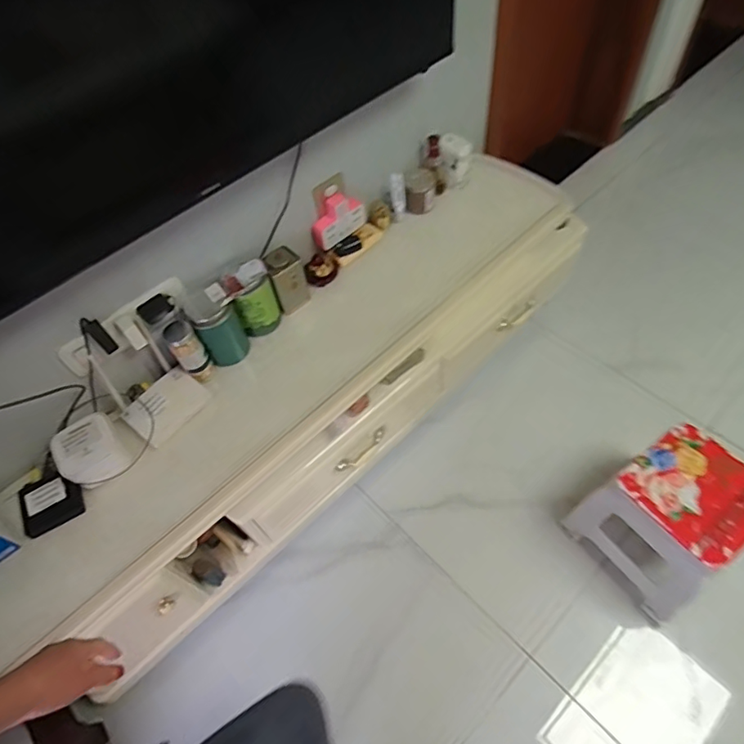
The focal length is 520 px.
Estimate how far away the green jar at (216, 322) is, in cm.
108.6
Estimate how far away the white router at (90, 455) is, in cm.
96.8
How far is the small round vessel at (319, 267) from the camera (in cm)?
123.7
